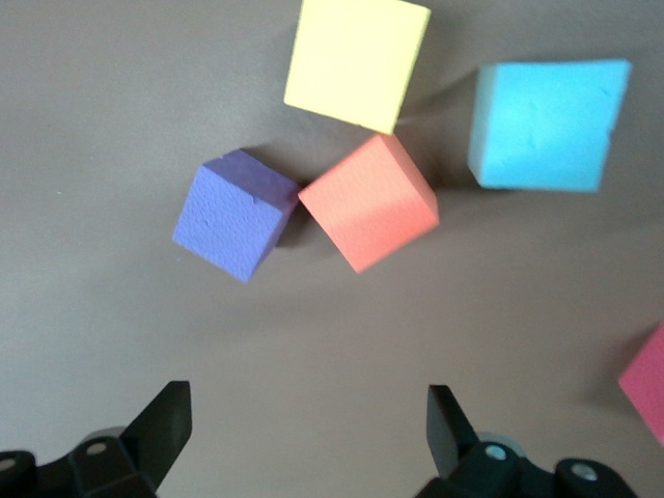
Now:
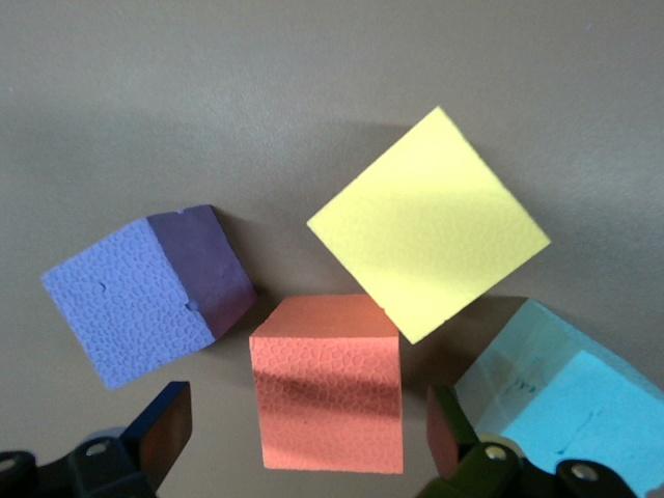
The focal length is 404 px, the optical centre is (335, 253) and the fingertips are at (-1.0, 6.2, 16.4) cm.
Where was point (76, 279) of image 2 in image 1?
[189, 227]
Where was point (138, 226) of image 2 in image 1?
[201, 172]
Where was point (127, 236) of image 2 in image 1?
[198, 181]
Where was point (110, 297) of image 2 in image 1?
[212, 225]
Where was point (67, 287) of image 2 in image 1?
[188, 235]
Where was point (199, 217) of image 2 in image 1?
[236, 157]
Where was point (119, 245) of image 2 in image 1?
[198, 190]
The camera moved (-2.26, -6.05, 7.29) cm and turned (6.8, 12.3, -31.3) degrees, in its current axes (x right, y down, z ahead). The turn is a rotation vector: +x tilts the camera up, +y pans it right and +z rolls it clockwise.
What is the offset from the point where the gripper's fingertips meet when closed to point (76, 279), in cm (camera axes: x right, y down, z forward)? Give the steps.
Same point in image 1: (189, 227)
Lens distortion: small
Without the rotation = (189, 227) rotated by (-6.8, -12.3, 31.3) degrees = (114, 170)
Shift in y = 170 − 279 = -109 px
Pixels from centre = 170 − 253 = -83 px
Depth = (focal length × move down − pixels from centre × move ahead) / shift = (404 × (-6.05) − (-83) × 7.29) / (-109) = (-2444.2 − (-605.07)) / (-109) = -1839.13 / (-109) = 16.9 cm
Right of the camera ≈ -11.0 cm
Down from the camera ≈ 1.1 cm
Offset = (right, down, depth) − fingertips = (-11.0, 1.1, 16.9) − (-1.0, 6.2, 16.4) = (-10.0, -5.1, 0.5) cm
Would closing now pinch that exact spot? no
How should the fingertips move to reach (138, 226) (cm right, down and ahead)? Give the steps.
Same point in image 1: (201, 172)
Lens distortion: small
Without the rotation = (201, 172) rotated by (-6.8, -12.3, 31.3) degrees = (161, 129)
Shift in y = 129 − 226 = -97 px
Pixels from centre = 129 − 253 = -124 px
Depth = (focal length × move down − pixels from centre × move ahead) / shift = (404 × (-6.05) − (-124) × 7.29) / (-97) = (-2444.2 − (-903.96)) / (-97) = -1540.24 / (-97) = 15.9 cm
Right of the camera = (x − centre x) × depth / focal length = (138 − 335) × 15.9 / 404 = -7.8 cm
Down from the camera = (y − centre y) × depth / focal length = (226 − 253) × 15.9 / 404 = -1.1 cm
Offset = (right, down, depth) − fingertips = (-7.8, -1.1, 15.9) − (-1.0, 6.2, 16.4) = (-6.8, -7.3, -0.5) cm
Would closing now pinch that exact spot? no
